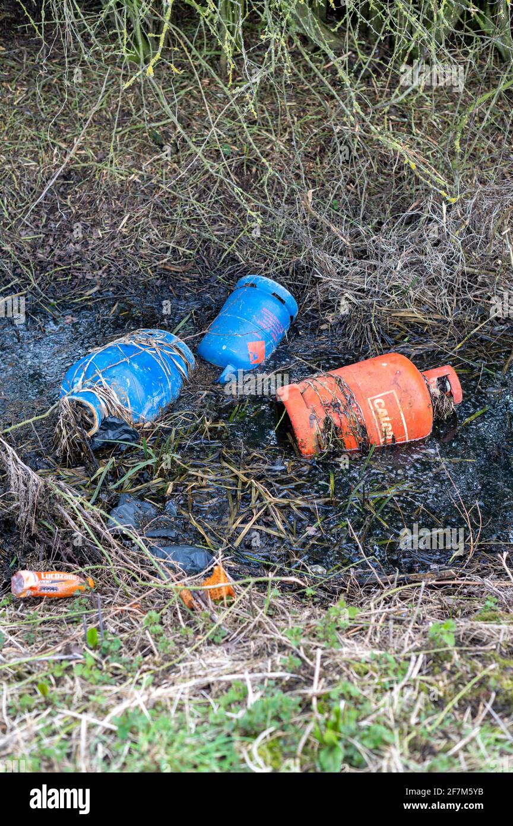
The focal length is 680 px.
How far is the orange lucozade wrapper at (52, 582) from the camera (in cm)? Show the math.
Edge pixels: (11, 584), (94, 584)
Physical span ≈ 29.2 cm
Span in the image = 94 - 11 = 83 px
Depth = focal length * physical span / span in the image = 680 * 29.2 / 83 = 239.2 cm
